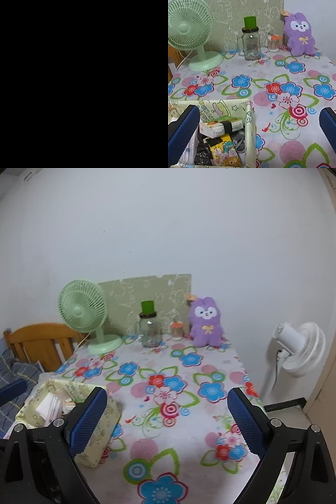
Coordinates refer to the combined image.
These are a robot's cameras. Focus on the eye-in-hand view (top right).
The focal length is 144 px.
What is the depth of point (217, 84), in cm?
50.1
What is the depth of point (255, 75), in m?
0.53
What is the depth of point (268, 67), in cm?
58.0
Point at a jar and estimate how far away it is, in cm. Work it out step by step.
Pixel: (251, 45)
Edge pixels: (246, 17), (250, 60)
Apparent size = sqrt((250 - 246)^2 + (60 - 17)^2) = 43 px
Actual size ≈ 18.9 cm
Depth = focal length * actual size / apparent size = 144 * 18.9 / 43 = 63.3 cm
